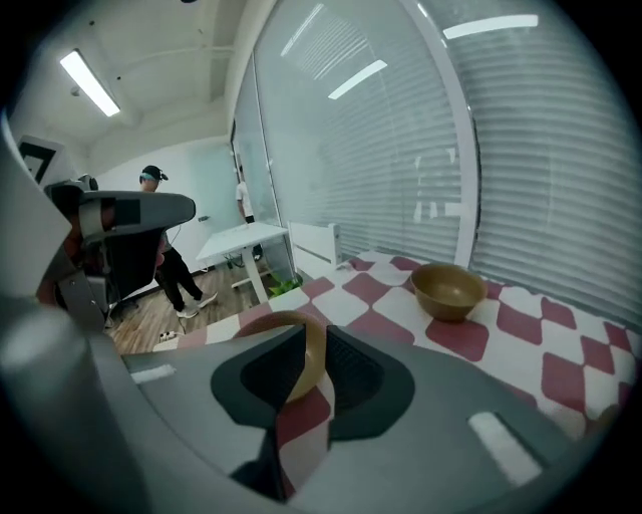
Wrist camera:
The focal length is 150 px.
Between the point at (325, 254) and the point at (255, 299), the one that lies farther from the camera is the point at (255, 299).
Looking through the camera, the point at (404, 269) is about 30.8 cm away.
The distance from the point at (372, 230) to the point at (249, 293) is 170.9 cm.
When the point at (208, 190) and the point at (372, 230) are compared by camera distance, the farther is the point at (208, 190).
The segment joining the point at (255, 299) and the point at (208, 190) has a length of 213.8 cm.
